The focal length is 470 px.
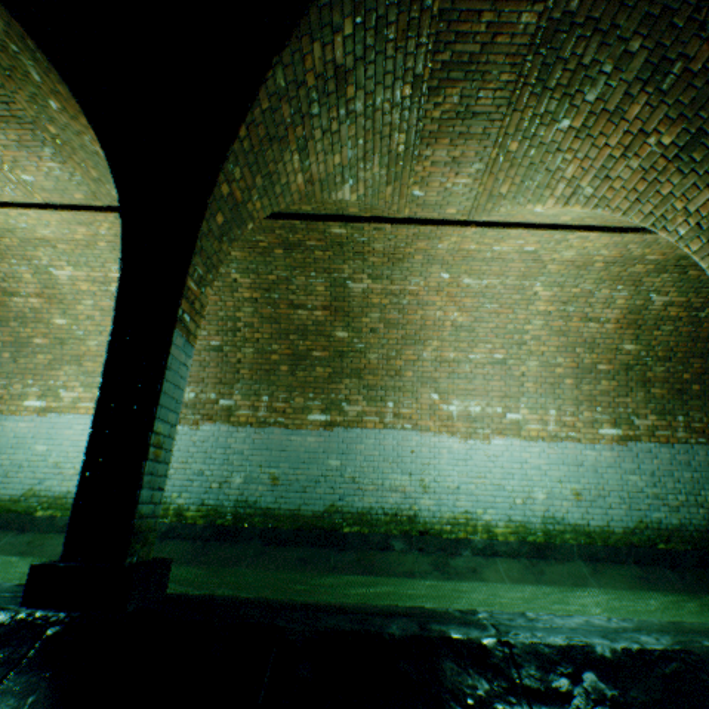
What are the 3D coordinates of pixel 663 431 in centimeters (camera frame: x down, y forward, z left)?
(130, 811, -531)

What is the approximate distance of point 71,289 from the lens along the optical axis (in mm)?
8232

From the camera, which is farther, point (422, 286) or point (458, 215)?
point (422, 286)

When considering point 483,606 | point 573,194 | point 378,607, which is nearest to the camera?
point 378,607

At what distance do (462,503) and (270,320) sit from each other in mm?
4469

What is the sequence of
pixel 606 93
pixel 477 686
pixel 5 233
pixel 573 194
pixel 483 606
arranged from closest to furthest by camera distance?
pixel 477 686
pixel 606 93
pixel 573 194
pixel 483 606
pixel 5 233

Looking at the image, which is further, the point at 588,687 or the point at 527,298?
the point at 527,298

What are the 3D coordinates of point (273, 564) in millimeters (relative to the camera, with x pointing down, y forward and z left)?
(3033, 7100, 1173)

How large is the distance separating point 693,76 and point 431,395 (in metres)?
5.79

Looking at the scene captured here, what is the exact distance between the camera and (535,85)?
4.17 metres

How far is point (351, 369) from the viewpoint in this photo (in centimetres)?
841

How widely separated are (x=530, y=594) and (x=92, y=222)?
7917 millimetres

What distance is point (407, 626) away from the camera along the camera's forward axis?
2901 millimetres

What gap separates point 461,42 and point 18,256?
25.2 ft

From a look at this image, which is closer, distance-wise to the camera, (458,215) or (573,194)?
(573,194)

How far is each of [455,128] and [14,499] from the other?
8.80m

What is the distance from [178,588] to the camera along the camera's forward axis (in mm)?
6278

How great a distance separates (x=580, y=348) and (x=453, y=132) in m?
4.96

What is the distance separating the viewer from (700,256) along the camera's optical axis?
417 centimetres

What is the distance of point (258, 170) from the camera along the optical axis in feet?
13.5

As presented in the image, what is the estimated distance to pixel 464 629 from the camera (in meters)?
2.90

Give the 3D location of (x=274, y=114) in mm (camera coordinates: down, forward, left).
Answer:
(-1982, 3805, 655)

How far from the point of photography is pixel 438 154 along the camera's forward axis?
517cm
